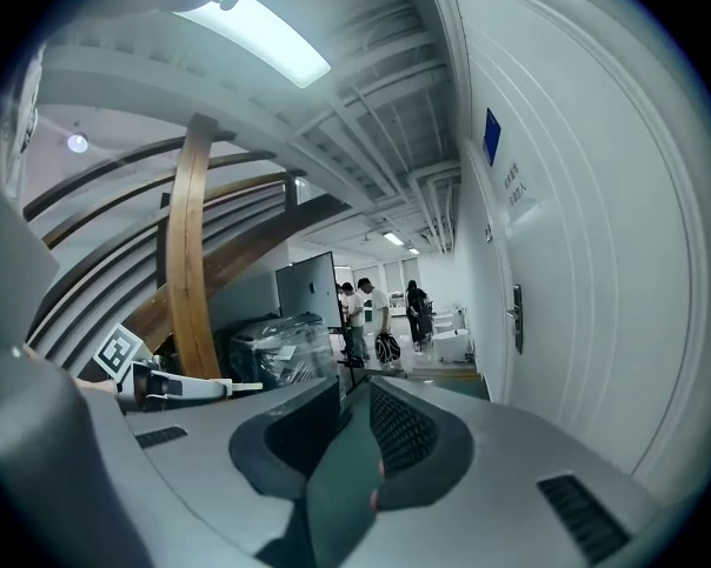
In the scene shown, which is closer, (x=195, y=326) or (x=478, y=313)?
(x=195, y=326)

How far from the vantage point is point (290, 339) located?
114.7cm

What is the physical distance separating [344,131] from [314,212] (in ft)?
2.458

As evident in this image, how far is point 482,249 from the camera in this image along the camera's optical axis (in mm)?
1395

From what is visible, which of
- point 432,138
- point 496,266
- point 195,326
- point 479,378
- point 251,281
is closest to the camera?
point 195,326

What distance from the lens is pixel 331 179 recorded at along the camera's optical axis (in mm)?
1634

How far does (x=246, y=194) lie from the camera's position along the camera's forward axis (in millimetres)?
2363

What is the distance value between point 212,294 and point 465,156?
1.925 m

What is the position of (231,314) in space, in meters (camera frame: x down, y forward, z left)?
(0.386, 1.967, 1.584)

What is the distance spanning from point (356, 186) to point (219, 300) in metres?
2.155

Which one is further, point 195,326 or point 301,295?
point 301,295

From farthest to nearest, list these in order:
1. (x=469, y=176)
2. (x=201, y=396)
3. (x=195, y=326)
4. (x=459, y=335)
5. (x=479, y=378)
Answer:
1. (x=459, y=335)
2. (x=479, y=378)
3. (x=469, y=176)
4. (x=195, y=326)
5. (x=201, y=396)

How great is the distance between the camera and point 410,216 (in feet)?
11.513

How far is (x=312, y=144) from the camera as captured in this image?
1.349 metres

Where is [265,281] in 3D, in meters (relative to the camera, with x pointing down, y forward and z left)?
(-0.039, 2.522, 1.370)

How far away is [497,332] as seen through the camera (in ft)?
3.672

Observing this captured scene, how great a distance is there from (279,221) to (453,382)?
8.366ft

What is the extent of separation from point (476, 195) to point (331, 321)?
190.9 cm

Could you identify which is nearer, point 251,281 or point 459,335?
point 251,281

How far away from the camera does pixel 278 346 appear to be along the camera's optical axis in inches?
42.15

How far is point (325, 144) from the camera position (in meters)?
1.415

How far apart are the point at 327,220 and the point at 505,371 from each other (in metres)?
2.725

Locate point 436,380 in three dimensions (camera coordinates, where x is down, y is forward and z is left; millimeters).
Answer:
(1292, 2092, -1088)
